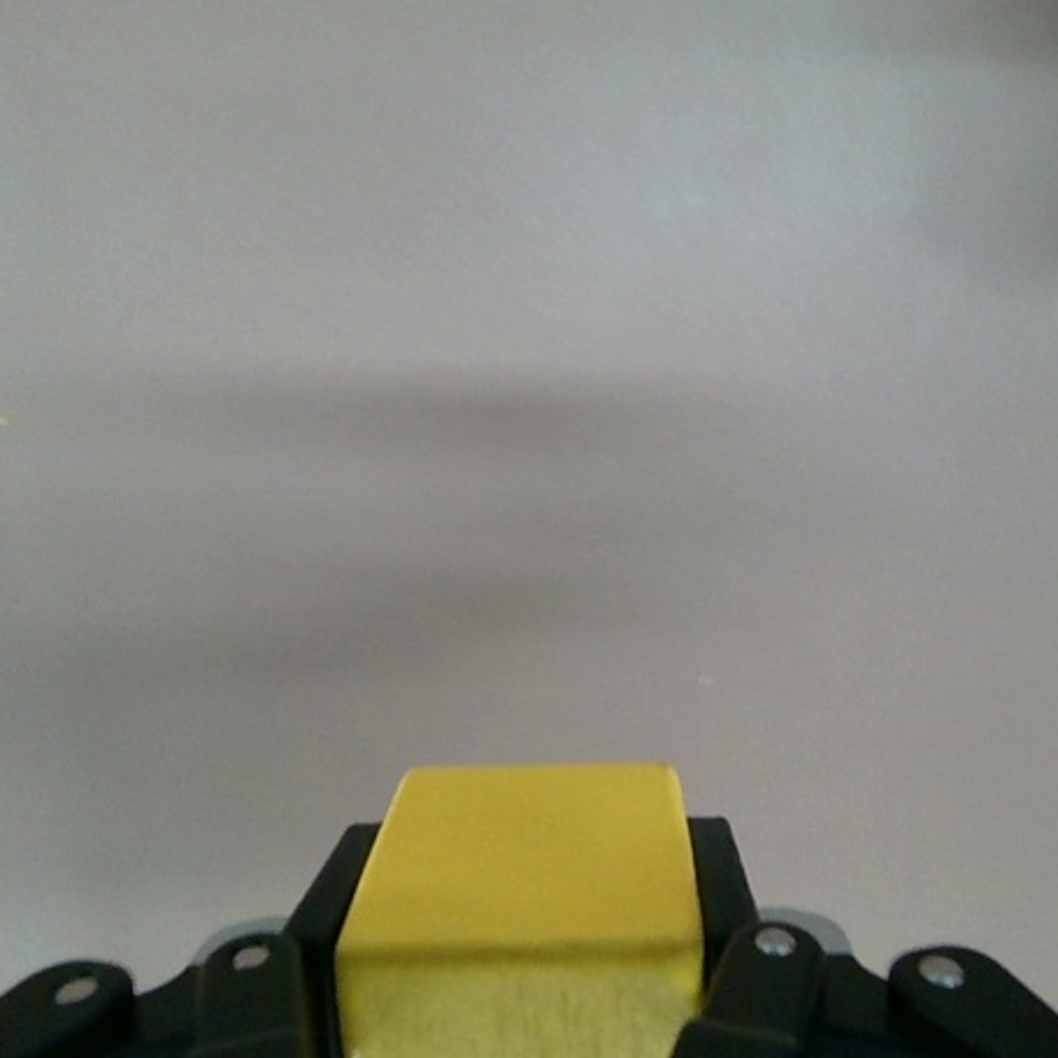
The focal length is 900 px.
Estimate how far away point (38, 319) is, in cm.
43.6
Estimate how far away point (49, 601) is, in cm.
47.5
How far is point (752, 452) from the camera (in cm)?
44.4
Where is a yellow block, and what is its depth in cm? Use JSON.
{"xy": [522, 947], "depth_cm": 11.8}
